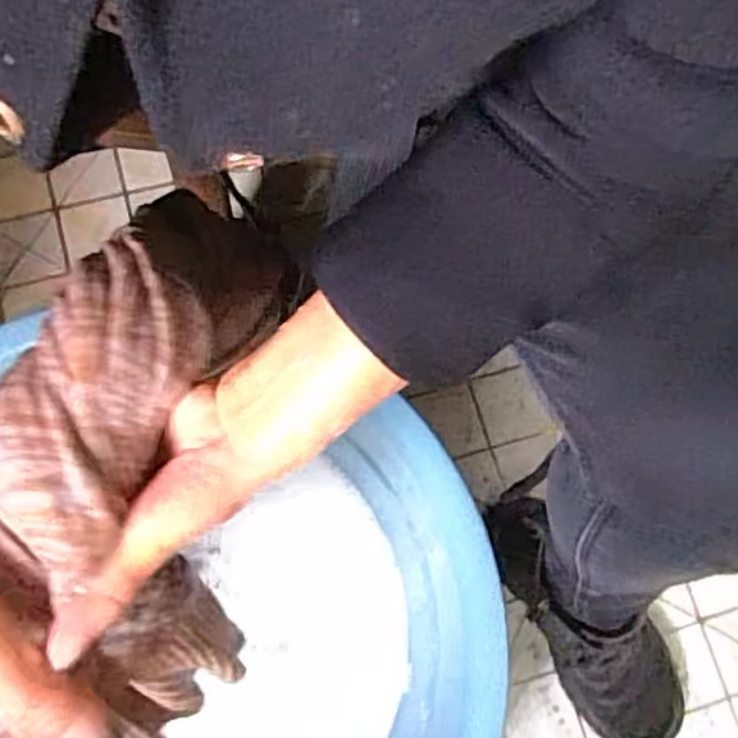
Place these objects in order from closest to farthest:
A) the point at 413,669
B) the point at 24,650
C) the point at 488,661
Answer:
the point at 24,650 → the point at 488,661 → the point at 413,669

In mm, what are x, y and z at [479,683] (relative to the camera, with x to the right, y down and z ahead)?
(75, 213, 516)

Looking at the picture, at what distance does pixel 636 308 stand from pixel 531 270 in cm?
4.5

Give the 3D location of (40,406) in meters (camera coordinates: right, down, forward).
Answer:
(-0.129, 0.015, 0.303)

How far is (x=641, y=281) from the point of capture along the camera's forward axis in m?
0.296

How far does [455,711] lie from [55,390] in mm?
370

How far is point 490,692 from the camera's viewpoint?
509 mm

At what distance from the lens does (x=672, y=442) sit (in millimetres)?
306

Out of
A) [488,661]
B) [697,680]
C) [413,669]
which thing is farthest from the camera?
[697,680]

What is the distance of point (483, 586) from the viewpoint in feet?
1.730

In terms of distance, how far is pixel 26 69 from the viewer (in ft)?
0.706

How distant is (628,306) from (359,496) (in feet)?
1.357

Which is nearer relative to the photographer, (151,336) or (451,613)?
(151,336)

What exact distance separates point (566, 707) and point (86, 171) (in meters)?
0.694

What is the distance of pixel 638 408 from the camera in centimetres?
31.0

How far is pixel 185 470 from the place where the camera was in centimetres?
32.5

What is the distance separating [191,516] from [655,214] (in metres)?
0.220

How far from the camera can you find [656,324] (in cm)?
29.8

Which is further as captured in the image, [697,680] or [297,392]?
[697,680]

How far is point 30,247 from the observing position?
30.09 inches

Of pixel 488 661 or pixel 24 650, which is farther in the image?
pixel 488 661

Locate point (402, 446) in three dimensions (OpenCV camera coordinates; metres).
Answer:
(0.025, 0.057, 0.563)

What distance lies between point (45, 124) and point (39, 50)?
25 mm
